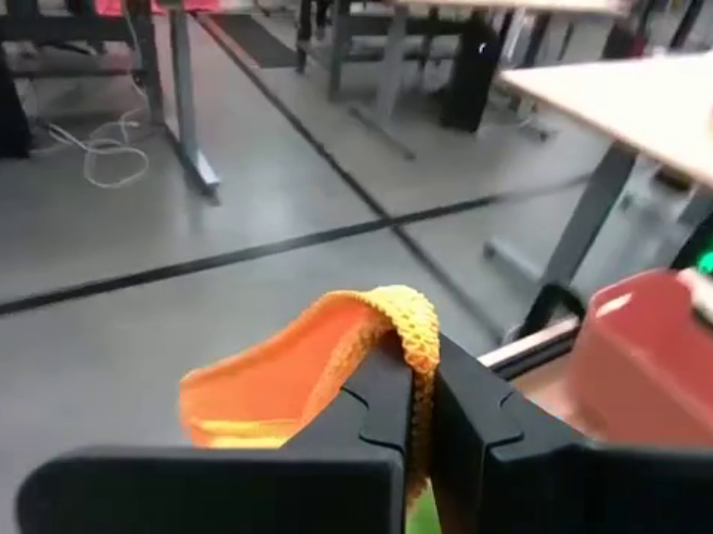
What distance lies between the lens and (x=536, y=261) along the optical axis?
7.591ft

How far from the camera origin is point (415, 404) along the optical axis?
8.6 centimetres

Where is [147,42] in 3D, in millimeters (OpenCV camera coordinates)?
(-1171, -1264, 2735)

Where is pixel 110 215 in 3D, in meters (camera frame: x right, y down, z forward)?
(-1.099, -0.229, 2.183)

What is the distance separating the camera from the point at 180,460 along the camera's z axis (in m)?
0.034

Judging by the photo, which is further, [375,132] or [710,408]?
[375,132]

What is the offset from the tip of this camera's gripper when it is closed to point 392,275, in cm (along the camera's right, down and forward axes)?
(14.6, 1.6, 199.1)

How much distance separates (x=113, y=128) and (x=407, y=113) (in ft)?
6.423

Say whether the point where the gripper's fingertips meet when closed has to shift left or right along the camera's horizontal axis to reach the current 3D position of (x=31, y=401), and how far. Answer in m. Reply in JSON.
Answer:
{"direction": "left", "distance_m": 0.971}

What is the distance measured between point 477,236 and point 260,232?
42.04 inches

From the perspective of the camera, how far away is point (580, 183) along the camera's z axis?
10.004ft

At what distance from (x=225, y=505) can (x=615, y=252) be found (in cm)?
271.0

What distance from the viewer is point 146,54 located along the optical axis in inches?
108.80

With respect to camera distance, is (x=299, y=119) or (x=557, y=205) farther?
(x=299, y=119)

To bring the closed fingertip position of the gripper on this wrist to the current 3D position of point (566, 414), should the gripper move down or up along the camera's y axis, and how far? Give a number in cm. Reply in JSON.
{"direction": "down", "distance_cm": 15.0}

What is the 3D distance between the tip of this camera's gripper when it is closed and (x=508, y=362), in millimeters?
508

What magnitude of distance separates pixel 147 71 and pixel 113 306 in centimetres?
167.8

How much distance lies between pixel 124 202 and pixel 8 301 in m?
0.704

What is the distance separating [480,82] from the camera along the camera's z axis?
128.80 inches

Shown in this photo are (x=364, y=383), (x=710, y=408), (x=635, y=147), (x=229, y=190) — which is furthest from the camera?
(x=229, y=190)

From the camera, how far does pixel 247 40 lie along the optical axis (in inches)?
173.17

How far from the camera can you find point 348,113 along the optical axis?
3.417 metres

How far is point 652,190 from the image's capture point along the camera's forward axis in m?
2.992

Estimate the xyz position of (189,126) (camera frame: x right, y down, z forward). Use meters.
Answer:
(-0.855, -0.719, 2.496)

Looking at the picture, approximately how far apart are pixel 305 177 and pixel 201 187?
21.78 inches

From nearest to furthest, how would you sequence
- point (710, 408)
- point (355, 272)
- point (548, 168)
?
point (710, 408) → point (355, 272) → point (548, 168)

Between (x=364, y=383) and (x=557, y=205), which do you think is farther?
(x=557, y=205)
